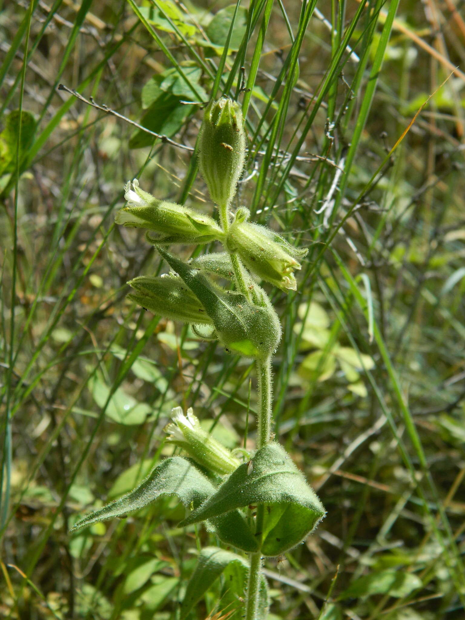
Query: What's the minimum gripper opening that fits around the ribbed calyx near (222, 149) in centimetres?
Result: My estimate is 0.9 cm.
Query: Where along the depth axis is the ribbed calyx near (222, 149), counting from the camera in centimetres?
Result: Roughly 16.4 cm.
Query: How long does the ribbed calyx near (222, 149) measure from end to end in centimetres?
Result: It's 2.1 cm long.
Query: If you measured straight from the ribbed calyx near (222, 149) to the opposite leaf pair near (233, 499) with a ruler, what would you get in centimetres?
Result: ~6.7 cm
